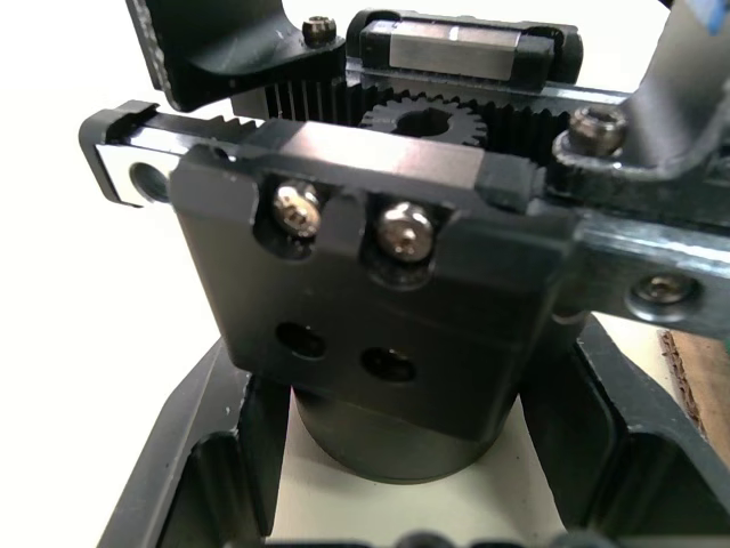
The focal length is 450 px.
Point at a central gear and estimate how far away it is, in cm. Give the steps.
Position in the image: (439, 120)
Edge pixels: (373, 109), (486, 127)
Size in pixels = √((486 − 373)² + (127 − 109)²) = 114 px
Real size ≈ 1.5 cm
Distance = focal length × real size ÷ size in pixels = 450 × 1.5 ÷ 114 = 5.9 cm
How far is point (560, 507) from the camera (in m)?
0.07
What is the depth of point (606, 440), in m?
0.06
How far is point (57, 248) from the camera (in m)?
0.12
